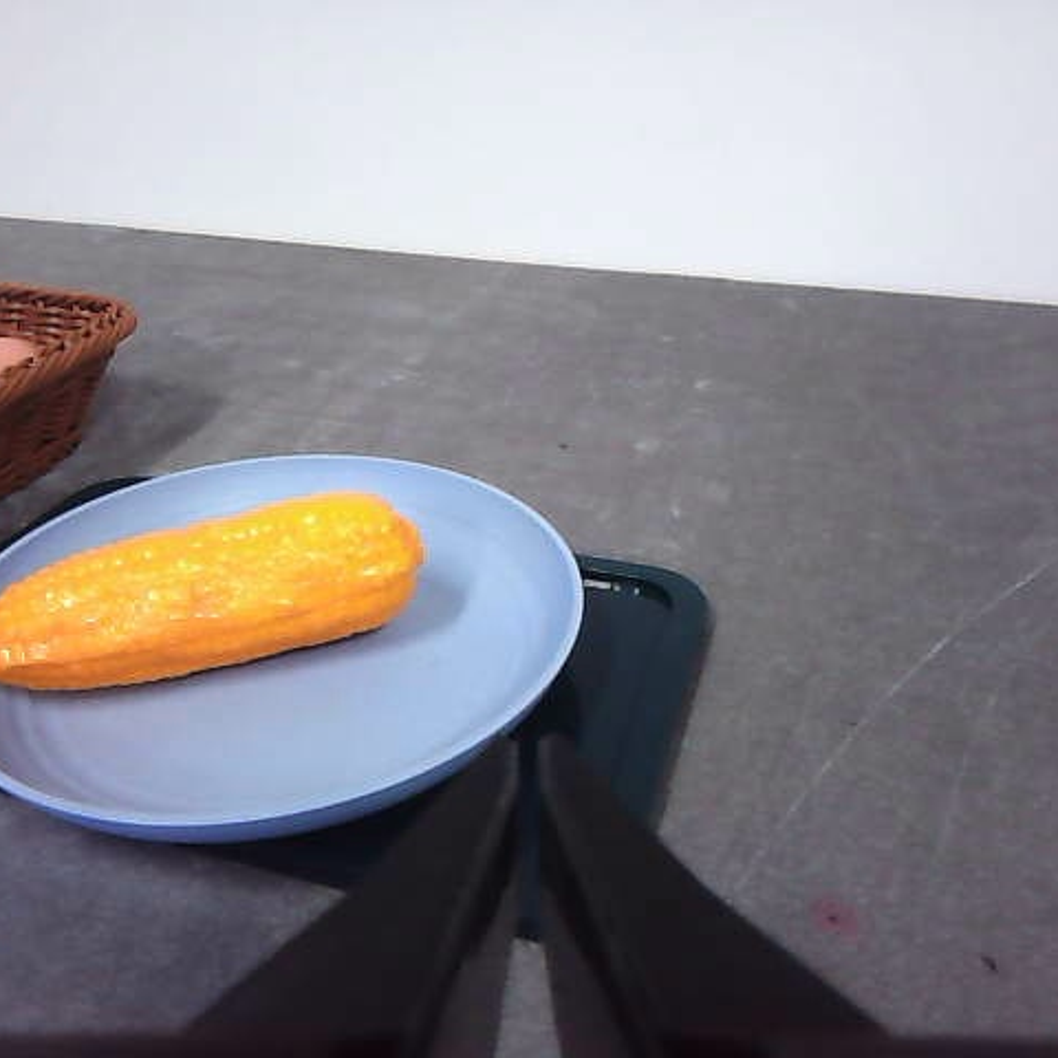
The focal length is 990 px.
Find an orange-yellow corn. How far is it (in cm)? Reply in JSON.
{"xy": [199, 587], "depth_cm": 30.0}
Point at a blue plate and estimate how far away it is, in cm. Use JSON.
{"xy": [463, 664], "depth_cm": 32.3}
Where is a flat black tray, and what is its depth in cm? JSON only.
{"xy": [649, 640], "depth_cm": 34.3}
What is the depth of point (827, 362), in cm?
56.2
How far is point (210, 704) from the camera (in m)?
0.31
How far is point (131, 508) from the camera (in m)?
0.37
